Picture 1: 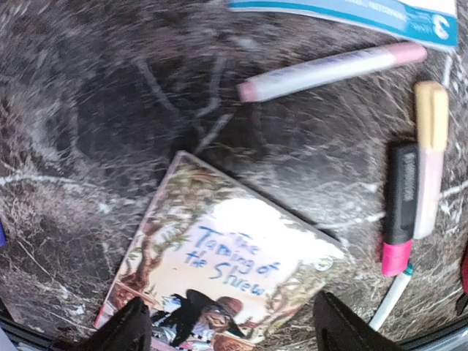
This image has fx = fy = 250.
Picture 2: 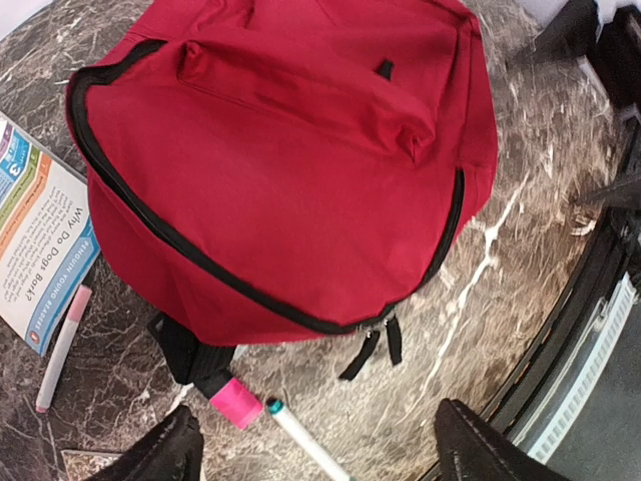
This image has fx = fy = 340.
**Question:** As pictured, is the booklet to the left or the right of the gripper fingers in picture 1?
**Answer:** right

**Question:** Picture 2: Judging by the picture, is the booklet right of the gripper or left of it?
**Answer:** left

